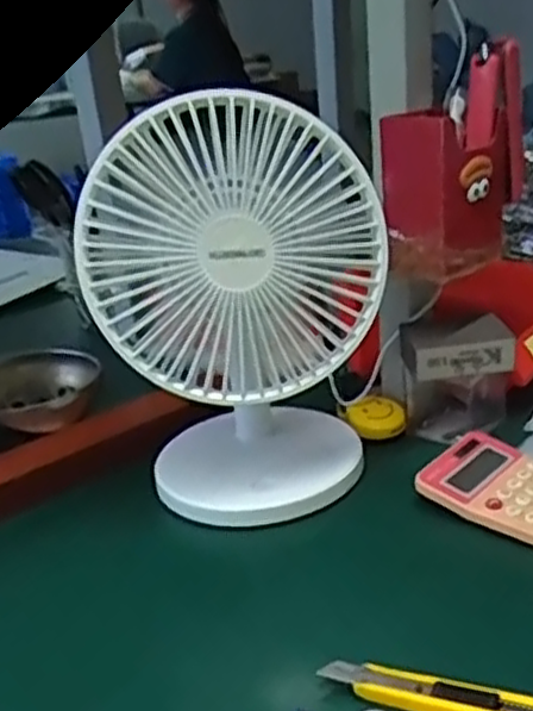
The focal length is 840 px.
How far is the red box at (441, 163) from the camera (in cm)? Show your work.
Endpoints: (473, 55), (482, 265)
Physical span ≈ 13.6 cm
Apparent span = √((482 - 473)² + (265 - 55)²) = 210 px
Distance = focal length · physical span / apparent span = 840 · 13.6 / 210 = 54.4 cm
